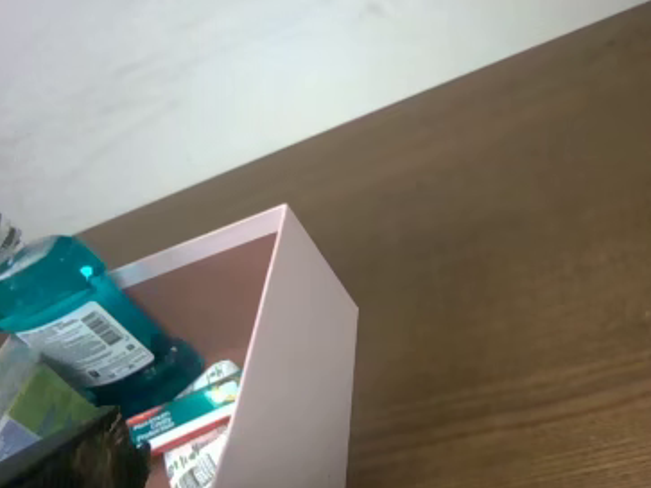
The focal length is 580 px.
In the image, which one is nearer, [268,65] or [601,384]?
[601,384]

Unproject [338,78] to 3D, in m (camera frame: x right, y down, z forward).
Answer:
(0.015, -0.173, 0.607)

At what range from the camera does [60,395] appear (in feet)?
1.12

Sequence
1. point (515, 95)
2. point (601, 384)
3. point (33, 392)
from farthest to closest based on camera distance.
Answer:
point (515, 95) > point (33, 392) > point (601, 384)

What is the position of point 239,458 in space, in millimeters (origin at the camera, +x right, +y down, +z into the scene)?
(-31, 79, 225)

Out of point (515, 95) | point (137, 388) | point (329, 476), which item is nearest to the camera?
point (329, 476)

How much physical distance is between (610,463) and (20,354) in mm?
305

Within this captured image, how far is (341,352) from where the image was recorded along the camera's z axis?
33.9 centimetres

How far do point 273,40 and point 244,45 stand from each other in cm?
3.1

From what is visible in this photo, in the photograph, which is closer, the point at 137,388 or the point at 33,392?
the point at 33,392

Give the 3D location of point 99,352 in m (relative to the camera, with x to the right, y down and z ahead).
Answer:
(-0.134, 0.065, 0.376)

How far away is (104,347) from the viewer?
37.5cm

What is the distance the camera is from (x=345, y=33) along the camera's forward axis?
1.896ft

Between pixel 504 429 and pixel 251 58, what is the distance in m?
0.47

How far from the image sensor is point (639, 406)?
240 mm

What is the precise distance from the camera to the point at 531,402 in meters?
0.27

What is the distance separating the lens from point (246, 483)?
223 mm

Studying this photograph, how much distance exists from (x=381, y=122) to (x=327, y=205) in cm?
12.9

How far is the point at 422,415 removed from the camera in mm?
299

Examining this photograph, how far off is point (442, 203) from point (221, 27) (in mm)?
310

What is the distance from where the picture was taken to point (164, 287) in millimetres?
388

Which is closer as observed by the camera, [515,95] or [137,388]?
[137,388]

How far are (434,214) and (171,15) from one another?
0.35 m
